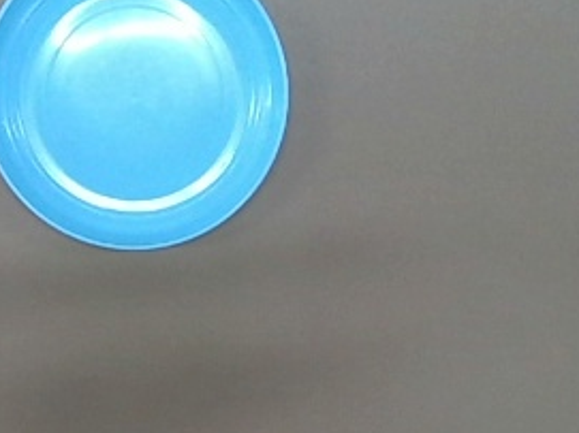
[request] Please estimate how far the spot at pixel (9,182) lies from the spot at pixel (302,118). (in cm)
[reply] Best guess: 19.9 centimetres.
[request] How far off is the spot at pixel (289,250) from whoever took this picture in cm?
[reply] 58.1 centimetres or so.
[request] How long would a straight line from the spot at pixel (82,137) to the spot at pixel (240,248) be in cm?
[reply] Close to 13.2 centimetres.
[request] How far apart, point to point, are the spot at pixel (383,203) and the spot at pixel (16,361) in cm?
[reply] Around 27.9 centimetres, point to point.
